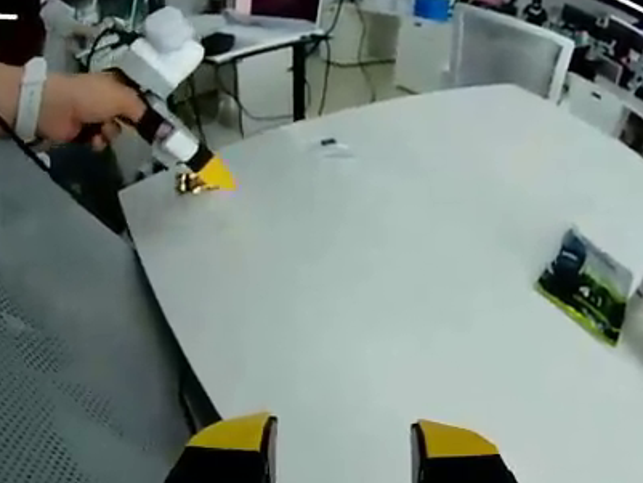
Relative to pixel (523, 337), pixel (361, 146) is further back by 24cm.
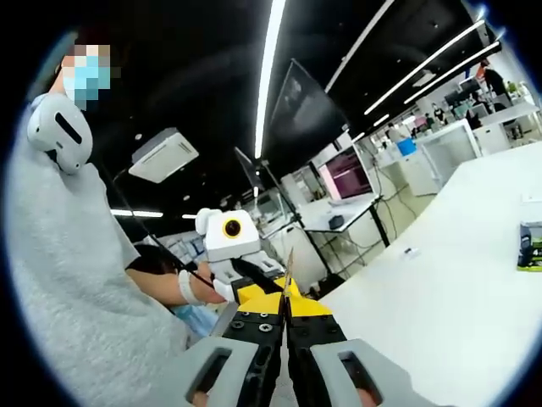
Relative to pixel (244, 215), pixel (408, 167) is further back by 205cm.
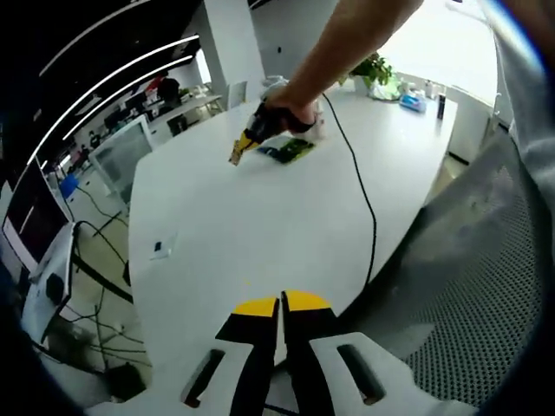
Relative to pixel (129, 203), pixel (243, 52) is further back by 112cm.
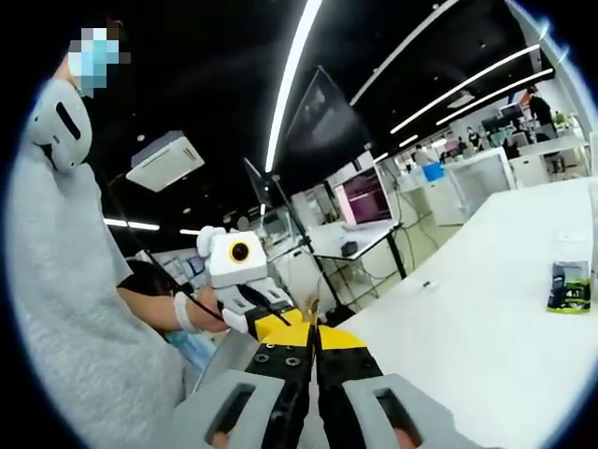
Relative to pixel (373, 347), pixel (315, 163) is further back by 57cm.
